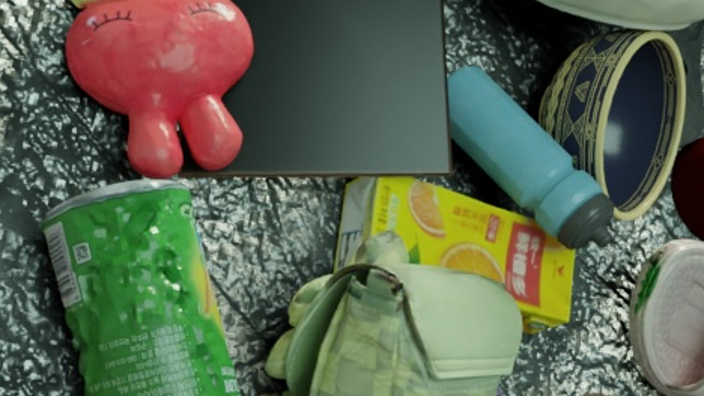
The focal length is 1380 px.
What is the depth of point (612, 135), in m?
0.794
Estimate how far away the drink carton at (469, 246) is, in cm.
76.9
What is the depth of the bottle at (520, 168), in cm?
77.5
